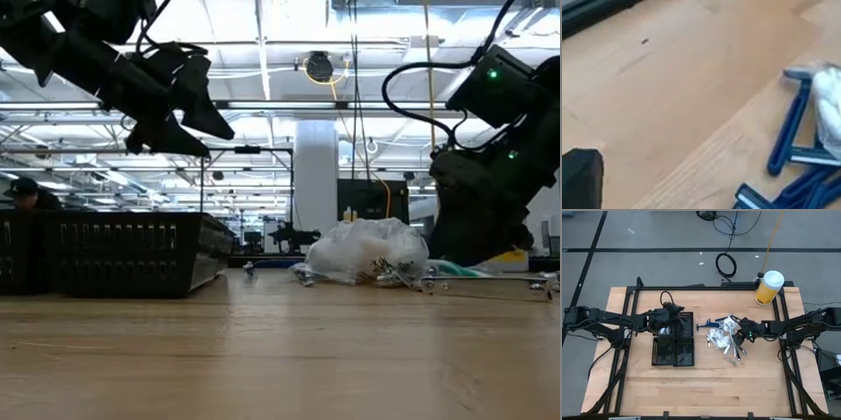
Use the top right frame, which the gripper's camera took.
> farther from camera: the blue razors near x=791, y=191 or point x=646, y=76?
The farther one is point x=646, y=76.
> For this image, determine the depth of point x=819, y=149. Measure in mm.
Its depth is about 332 millimetres.
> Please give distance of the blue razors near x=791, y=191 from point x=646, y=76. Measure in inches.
5.9 inches
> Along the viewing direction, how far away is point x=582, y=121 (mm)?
I'd estimate 331 millimetres.
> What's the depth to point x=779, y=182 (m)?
Around 0.323 metres.
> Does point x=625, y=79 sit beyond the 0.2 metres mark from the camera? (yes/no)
Yes
